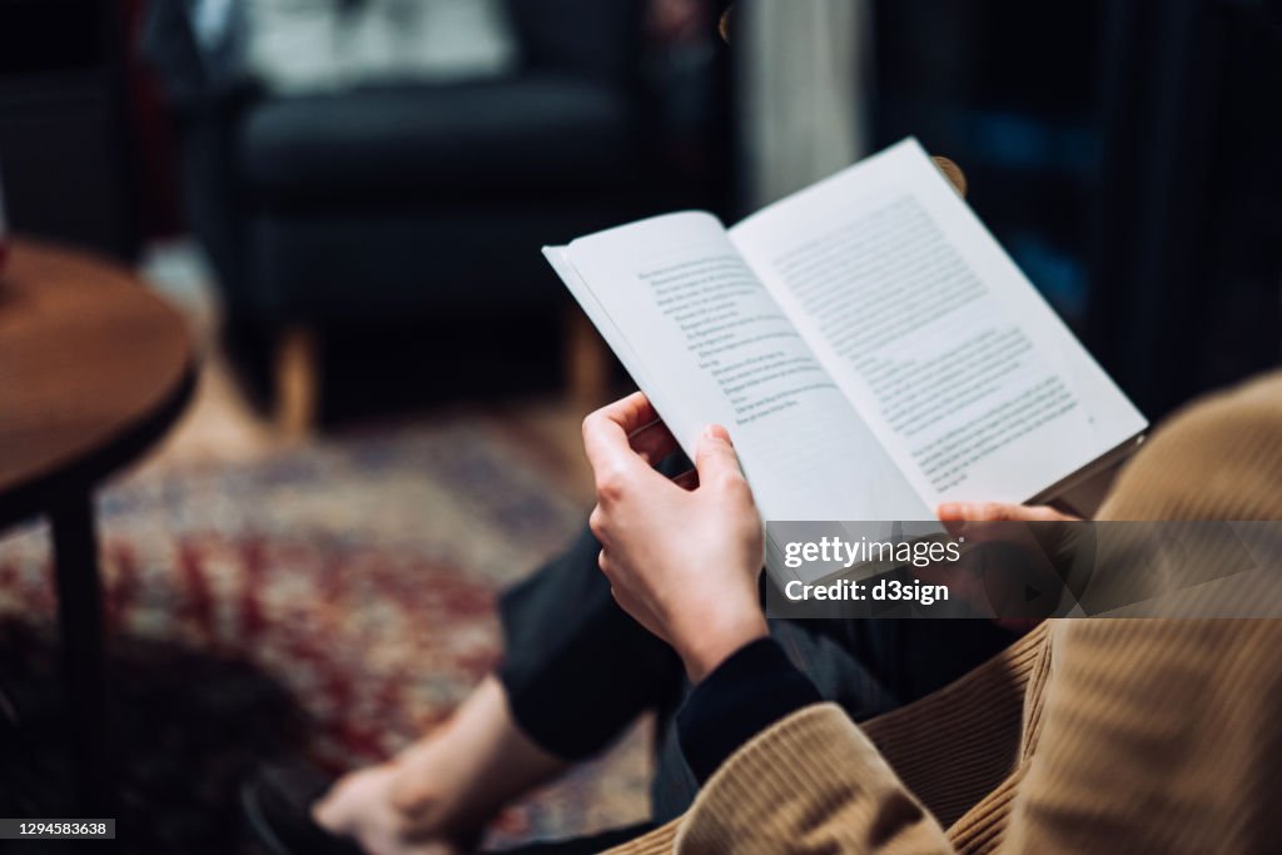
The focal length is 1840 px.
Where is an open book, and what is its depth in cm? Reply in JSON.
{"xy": [856, 351], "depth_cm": 107.8}
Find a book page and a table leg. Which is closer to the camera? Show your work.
Book page: at (933, 332), depth ≈ 109.4 cm
Table leg: at (84, 650), depth ≈ 146.1 cm
Compare the depths: 109.4 < 146.1
Closer to the camera: book page
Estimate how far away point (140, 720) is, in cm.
166.9
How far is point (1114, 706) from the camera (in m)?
0.785
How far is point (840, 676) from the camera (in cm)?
104.6
